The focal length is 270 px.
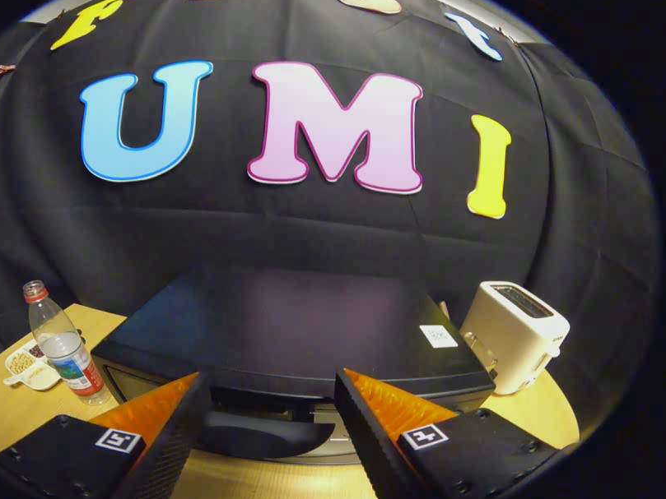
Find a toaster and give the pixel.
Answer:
[514,335]

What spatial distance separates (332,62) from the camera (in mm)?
433

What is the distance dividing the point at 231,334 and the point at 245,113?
0.457 m

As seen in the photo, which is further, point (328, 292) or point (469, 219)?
point (469, 219)

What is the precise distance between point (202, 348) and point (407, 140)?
1.823ft

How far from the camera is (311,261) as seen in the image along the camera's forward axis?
54.4cm

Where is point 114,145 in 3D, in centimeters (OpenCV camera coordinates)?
(-44.8, -27.1, 38.1)

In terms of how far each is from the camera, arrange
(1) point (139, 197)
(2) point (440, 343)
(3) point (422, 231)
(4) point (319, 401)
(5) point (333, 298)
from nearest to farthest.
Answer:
1. (4) point (319, 401)
2. (2) point (440, 343)
3. (5) point (333, 298)
4. (1) point (139, 197)
5. (3) point (422, 231)

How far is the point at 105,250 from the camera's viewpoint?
1.471ft

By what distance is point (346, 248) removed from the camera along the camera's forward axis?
54.7 centimetres

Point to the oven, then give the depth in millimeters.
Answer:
[284,327], 226 millimeters

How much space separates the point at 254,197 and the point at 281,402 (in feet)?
1.394

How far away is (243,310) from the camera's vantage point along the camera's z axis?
0.800 ft

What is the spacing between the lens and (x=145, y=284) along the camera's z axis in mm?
496

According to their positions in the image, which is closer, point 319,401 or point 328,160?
point 319,401

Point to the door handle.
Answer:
[259,434]

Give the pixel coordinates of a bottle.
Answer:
(63, 344)

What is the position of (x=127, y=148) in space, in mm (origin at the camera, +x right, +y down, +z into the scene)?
(-414, -257, 391)

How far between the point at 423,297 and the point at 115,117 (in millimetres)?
710

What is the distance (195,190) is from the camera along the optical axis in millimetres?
453

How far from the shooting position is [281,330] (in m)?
0.222
